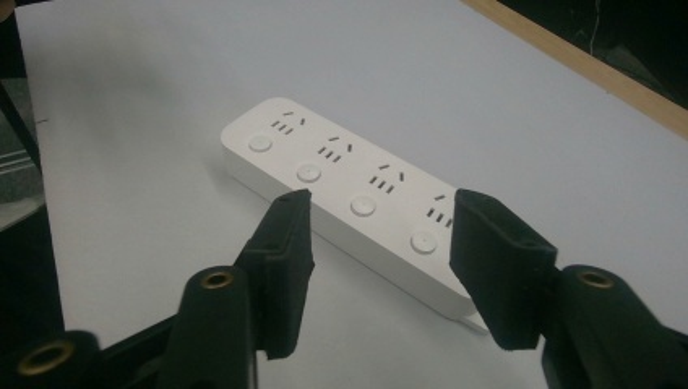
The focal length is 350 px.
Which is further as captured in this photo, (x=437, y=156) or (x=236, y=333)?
(x=437, y=156)

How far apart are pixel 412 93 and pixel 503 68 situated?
126 millimetres

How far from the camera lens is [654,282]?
238 millimetres

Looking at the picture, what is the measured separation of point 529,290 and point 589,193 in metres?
0.266

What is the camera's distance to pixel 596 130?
337mm

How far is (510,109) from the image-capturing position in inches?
13.61

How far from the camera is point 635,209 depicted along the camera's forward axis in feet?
0.914

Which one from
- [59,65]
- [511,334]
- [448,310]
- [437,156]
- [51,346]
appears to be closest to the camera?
[51,346]

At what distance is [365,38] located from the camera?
0.405 m

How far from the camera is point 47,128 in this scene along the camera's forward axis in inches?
10.80

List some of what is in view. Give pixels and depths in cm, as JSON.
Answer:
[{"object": "round button", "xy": [362, 206], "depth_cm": 21.4}]

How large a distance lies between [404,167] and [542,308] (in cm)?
17.0

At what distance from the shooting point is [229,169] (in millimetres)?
255

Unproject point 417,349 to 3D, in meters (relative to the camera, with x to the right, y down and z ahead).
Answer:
(0.042, 0.087, 0.197)

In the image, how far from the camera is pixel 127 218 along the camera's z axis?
23.2cm

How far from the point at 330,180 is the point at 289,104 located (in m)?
0.081

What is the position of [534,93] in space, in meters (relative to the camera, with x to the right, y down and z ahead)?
(0.200, -0.106, 0.367)

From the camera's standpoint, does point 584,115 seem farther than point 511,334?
Yes
